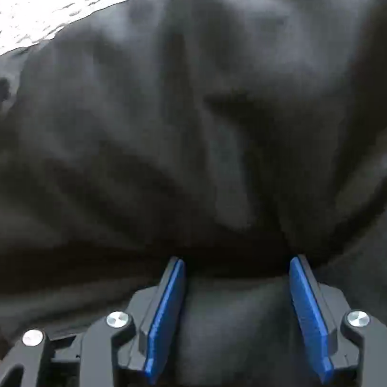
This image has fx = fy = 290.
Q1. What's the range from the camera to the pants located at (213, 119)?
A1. 0.102 meters

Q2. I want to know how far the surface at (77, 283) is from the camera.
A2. 0.120 meters

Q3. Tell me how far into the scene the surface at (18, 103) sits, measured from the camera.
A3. 0.121 meters

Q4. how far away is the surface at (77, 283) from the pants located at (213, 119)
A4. 0.091 meters

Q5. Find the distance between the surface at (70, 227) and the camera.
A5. 0.115 meters

